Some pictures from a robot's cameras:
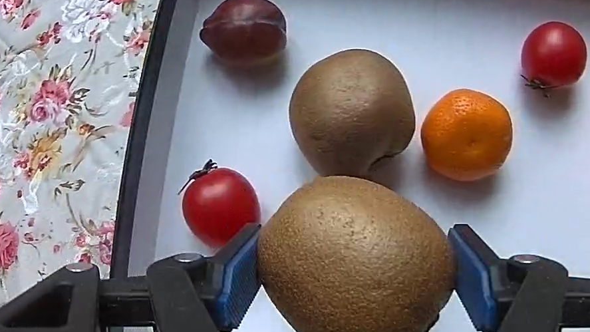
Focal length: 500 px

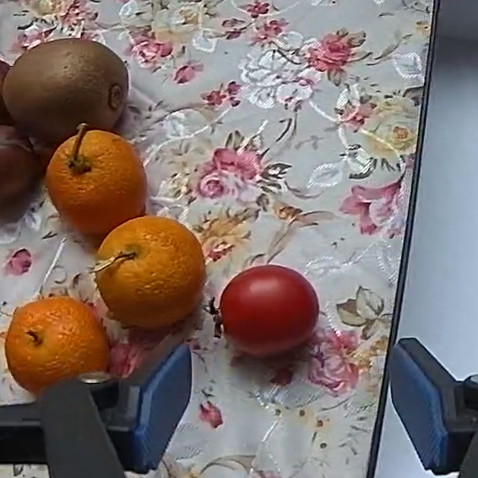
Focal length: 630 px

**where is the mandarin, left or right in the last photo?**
left

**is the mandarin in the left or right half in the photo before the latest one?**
right

